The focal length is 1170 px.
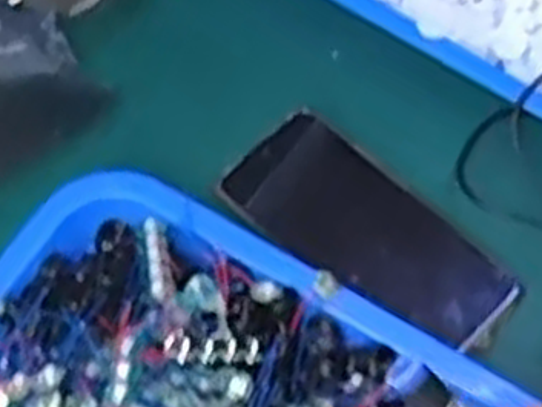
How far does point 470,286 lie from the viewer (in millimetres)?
623

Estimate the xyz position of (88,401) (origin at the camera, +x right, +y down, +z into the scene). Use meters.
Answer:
(-0.081, 0.088, 0.520)

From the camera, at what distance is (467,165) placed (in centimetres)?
64.8

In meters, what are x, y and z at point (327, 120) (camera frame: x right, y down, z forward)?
(0.033, -0.048, 0.667)

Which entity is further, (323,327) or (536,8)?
(536,8)

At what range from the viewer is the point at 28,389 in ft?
1.70

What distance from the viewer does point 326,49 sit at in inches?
26.66

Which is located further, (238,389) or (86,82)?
(86,82)

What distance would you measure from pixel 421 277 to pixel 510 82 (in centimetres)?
12.2

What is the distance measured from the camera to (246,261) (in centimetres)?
60.1

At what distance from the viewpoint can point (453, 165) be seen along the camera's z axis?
645mm

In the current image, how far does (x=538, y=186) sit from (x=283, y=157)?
0.14 meters

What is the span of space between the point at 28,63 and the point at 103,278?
160 millimetres

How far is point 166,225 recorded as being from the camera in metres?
0.61

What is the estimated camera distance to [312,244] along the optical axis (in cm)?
65.3

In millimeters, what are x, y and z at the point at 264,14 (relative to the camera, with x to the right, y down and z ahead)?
(-4, -112, 686)

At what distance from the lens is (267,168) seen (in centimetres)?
66.5

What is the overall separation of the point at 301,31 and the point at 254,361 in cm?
21.4

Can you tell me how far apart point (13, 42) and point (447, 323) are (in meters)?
0.30

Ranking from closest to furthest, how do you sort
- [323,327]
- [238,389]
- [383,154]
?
[238,389]
[323,327]
[383,154]

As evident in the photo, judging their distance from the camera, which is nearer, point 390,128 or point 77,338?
point 77,338

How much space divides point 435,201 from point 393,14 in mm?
114

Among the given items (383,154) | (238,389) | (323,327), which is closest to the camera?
(238,389)
